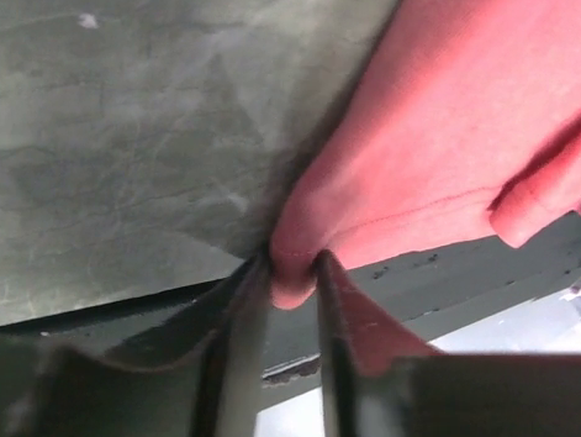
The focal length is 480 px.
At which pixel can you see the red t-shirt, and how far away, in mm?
(510, 87), 131 mm

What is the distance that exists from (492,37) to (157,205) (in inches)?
3.36

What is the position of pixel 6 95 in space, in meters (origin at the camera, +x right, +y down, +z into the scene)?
(-0.045, -0.019, 0.077)

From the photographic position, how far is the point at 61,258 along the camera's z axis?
0.111m

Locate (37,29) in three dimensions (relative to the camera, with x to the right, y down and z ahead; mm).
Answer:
(-37, -28, 71)

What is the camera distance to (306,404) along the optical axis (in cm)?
29.9

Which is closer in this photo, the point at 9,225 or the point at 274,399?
the point at 9,225

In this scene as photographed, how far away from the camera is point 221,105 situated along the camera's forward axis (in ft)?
0.320

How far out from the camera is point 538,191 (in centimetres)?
17.8

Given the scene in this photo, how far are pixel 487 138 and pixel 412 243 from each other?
0.169ft

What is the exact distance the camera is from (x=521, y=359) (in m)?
0.033

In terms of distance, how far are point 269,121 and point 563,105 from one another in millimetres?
104

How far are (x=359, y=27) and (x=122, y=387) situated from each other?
0.267 feet

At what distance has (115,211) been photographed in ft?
0.352

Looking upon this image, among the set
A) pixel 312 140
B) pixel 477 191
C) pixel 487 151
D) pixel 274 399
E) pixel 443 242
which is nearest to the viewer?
pixel 312 140

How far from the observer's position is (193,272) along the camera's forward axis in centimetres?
13.9

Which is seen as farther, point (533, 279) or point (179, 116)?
point (533, 279)

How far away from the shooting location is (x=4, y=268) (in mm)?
105
